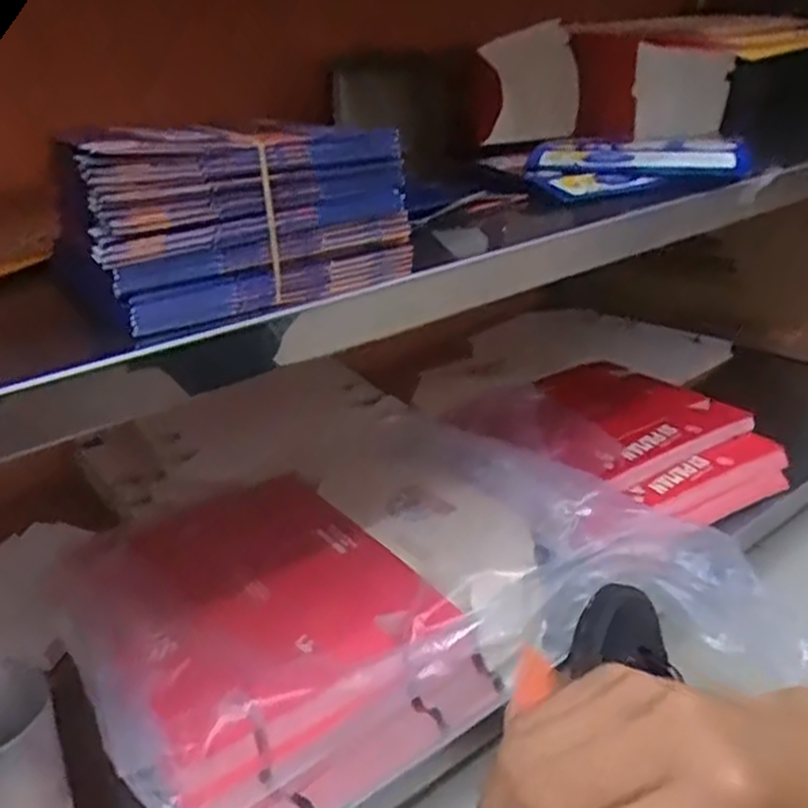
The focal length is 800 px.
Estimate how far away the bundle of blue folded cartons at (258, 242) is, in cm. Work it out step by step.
Edges: (60, 238), (410, 225)
Real span ≈ 17.7 cm
Span in the image = √((410 − 60)² + (238 − 225)²) = 350 px
Depth = focal length × real span / span in the image = 800 × 17.7 / 350 = 40.5 cm
